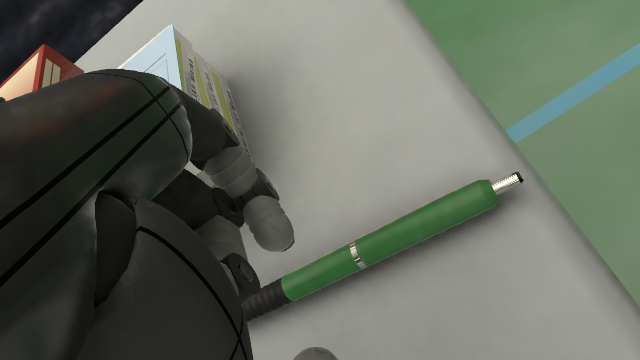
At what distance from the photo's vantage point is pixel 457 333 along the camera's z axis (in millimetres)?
161

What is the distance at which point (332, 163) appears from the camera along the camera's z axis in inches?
8.86

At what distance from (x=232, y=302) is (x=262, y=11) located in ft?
0.854

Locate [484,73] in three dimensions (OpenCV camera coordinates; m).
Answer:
(0.352, -0.228, 1.164)

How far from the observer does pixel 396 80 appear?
0.227m

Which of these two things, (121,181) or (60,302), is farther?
(121,181)

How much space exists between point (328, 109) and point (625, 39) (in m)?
0.982

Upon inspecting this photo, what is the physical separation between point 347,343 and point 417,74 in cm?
11.0

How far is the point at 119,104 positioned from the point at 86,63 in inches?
15.39

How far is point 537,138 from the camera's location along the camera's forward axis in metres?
1.019

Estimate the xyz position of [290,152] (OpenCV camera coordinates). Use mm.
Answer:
(-13, -12, 244)

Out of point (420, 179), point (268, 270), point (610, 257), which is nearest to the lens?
point (420, 179)

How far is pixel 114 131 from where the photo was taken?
3.38 inches

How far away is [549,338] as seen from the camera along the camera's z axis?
0.480 ft

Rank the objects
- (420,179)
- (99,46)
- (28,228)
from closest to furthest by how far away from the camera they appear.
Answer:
(28,228)
(420,179)
(99,46)

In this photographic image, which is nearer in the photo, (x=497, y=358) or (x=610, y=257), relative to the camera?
(x=497, y=358)

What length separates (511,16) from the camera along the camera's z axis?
3.925ft

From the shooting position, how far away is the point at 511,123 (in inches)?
42.01

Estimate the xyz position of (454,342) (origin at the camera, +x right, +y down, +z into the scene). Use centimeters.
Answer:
(4.0, 4.8, 16.1)

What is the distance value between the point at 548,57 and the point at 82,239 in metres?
1.162

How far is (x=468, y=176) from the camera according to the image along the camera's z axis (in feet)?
0.606

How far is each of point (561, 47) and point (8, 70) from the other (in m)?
0.970
